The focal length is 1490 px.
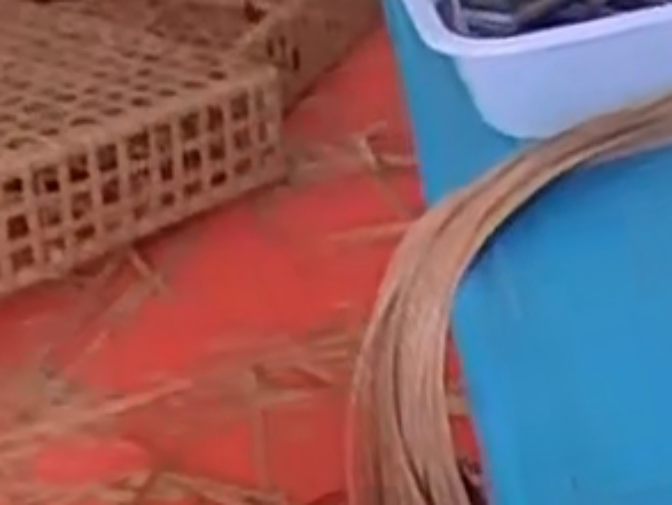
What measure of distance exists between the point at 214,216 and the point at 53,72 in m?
0.265

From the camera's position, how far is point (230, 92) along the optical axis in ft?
6.385

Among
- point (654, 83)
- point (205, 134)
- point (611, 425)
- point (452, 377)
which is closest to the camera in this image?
point (611, 425)

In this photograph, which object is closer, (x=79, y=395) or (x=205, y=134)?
(x=79, y=395)

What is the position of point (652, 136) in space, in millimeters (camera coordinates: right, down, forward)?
(157, -58, 730)

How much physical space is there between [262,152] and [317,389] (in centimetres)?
51.4

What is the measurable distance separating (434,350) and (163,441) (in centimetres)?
88.9

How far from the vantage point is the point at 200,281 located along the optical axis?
6.080 feet

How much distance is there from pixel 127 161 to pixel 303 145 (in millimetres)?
421

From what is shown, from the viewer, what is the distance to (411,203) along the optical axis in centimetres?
207.2

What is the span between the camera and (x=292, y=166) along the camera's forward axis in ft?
6.830

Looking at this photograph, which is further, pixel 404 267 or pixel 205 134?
pixel 205 134

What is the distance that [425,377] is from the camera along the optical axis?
2.268 feet

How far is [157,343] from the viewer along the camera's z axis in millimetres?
1791

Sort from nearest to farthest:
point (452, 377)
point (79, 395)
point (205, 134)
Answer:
1. point (452, 377)
2. point (79, 395)
3. point (205, 134)

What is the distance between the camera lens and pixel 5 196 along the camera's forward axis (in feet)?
5.369

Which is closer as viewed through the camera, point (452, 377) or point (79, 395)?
point (452, 377)

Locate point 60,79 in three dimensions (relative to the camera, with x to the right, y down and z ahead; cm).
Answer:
(-32.9, -21.3, 190.0)

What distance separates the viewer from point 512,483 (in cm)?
53.7

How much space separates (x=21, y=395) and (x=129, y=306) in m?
0.222

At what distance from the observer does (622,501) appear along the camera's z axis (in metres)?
0.523

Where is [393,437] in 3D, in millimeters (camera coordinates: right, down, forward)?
(28, 88, 722)
